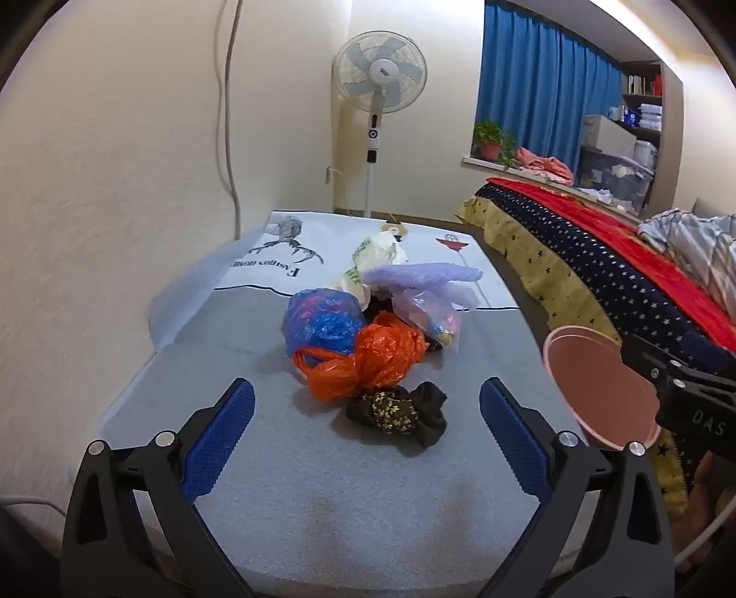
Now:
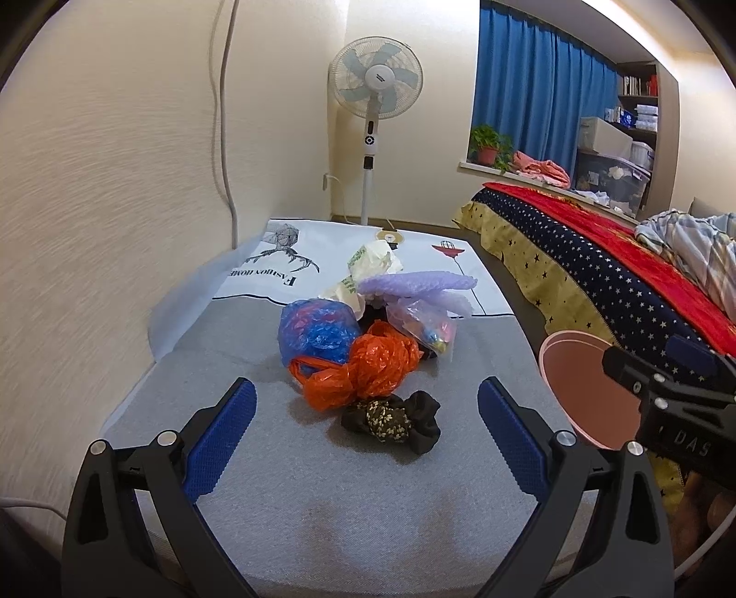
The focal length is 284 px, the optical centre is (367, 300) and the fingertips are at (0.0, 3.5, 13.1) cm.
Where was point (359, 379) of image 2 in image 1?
[366, 369]
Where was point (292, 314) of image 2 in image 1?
[299, 304]
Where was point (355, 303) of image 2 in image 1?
[360, 294]
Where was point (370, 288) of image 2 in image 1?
[376, 279]
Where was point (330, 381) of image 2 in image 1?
[335, 371]
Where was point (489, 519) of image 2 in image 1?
[494, 511]
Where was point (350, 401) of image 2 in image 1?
[356, 392]
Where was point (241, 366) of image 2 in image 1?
[244, 357]
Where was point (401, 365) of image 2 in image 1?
[408, 356]
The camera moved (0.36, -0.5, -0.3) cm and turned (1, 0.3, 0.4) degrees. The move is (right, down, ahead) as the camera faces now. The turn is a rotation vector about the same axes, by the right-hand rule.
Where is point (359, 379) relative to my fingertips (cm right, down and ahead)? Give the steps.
Same point in image 1: (366, 369)
Lens distortion: small
Without the rotation = (366, 369) rotated by (-1, -0.3, -0.4) degrees = (365, 374)
Parallax in x = 365 - 359 = 6 px, too small to triangulate
Estimated depth ≈ 22.1 cm
Right of the camera ≈ -0.6 cm
Down from the camera ≈ 6.3 cm
Offset = (right, down, depth) - fingertips = (-0.6, 6.3, 22.1) - (0.0, 3.5, 13.1) = (-0.6, 2.8, 9.0) cm
Between the fingers? no
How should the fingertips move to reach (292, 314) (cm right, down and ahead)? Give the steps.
Same point in image 1: (299, 304)
Lens distortion: small
Without the rotation = (299, 304) rotated by (-1, -0.3, -0.4) degrees = (297, 309)
Parallax in x = 297 - 292 = 5 px, too small to triangulate
Estimated depth ≈ 26.6 cm
Right of the camera ≈ -7.2 cm
Down from the camera ≈ 1.3 cm
Offset = (right, down, depth) - fingertips = (-7.2, 1.3, 26.6) - (0.0, 3.5, 13.1) = (-7.2, -2.2, 13.5) cm
Between the fingers? no
